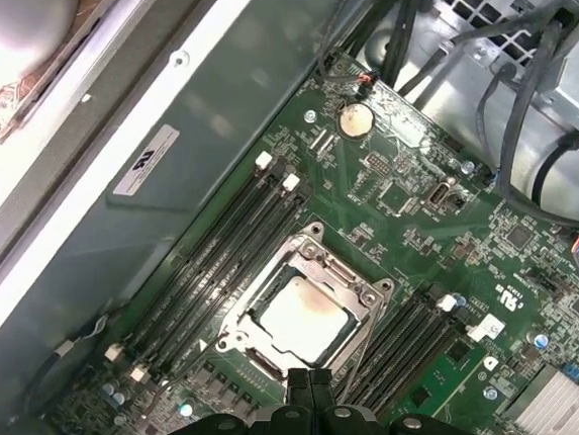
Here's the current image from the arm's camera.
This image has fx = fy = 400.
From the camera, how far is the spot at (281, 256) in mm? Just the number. 247
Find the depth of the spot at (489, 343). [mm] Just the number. 246
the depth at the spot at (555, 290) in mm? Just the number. 237
